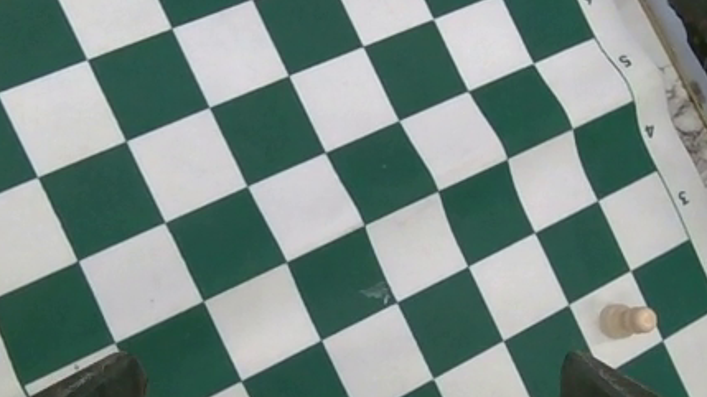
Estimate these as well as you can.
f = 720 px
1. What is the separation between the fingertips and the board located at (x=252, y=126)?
~0.18 metres.
